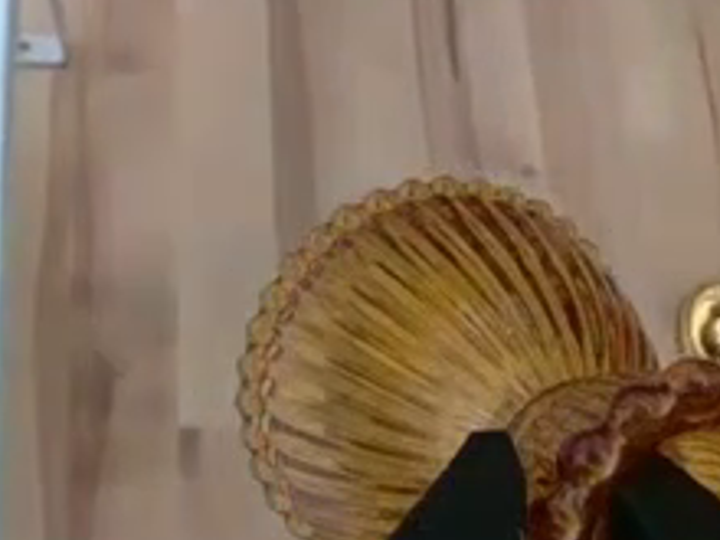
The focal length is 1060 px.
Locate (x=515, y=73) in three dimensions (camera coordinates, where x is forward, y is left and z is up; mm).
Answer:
(536, -80, 100)

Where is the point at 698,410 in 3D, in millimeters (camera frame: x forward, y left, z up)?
(103, -34, -14)

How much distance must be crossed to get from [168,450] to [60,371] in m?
0.06

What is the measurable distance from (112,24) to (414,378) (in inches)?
16.33

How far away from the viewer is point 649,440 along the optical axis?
0.329 ft

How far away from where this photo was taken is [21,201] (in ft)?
1.59

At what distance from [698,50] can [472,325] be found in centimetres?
44.8

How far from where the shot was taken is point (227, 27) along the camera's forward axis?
1.741ft

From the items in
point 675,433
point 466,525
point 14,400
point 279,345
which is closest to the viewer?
point 466,525

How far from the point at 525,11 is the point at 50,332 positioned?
0.936 ft

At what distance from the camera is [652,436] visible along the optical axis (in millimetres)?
101

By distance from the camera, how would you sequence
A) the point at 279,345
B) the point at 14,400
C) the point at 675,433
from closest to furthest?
the point at 675,433 < the point at 279,345 < the point at 14,400

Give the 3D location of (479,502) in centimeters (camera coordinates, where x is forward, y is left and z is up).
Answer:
(8.7, -1.0, -1.9)

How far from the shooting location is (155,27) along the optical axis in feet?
1.73

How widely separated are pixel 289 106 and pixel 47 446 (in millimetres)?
192

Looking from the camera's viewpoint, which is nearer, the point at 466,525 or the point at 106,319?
the point at 466,525

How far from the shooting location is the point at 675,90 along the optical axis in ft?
1.78

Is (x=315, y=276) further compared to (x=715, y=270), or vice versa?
(x=715, y=270)

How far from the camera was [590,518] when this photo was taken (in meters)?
0.09

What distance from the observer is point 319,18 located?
53.8 centimetres

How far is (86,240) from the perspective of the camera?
48.2cm

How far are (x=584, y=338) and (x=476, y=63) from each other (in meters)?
0.40

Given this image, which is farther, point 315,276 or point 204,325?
point 204,325
